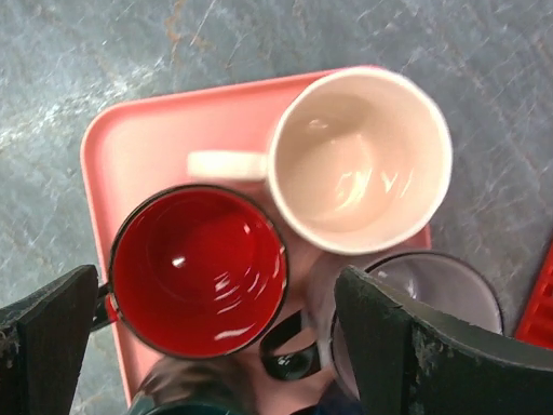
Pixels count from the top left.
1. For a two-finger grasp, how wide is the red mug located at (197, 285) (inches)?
3.4 in
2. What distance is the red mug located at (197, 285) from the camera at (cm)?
Close to 28.6 cm.
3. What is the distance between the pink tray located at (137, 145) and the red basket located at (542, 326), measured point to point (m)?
About 0.291 m, straight-line.
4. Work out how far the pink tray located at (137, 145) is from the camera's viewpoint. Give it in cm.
It's roughly 28.2 cm from the lens.
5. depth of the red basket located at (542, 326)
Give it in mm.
Maybe 272 mm.
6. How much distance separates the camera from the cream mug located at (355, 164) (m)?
0.270 m.
